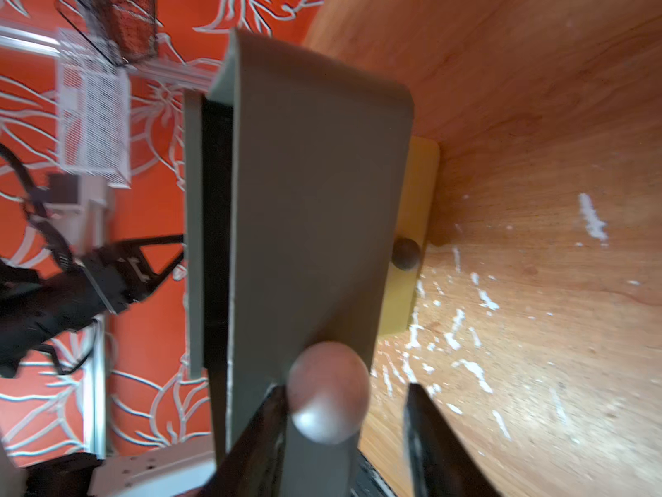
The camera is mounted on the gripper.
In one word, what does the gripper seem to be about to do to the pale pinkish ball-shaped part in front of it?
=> Grasp
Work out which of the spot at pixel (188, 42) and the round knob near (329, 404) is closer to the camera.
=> the round knob near (329, 404)
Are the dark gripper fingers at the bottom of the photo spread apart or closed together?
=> Spread apart
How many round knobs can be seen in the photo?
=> There are two round knobs in view.
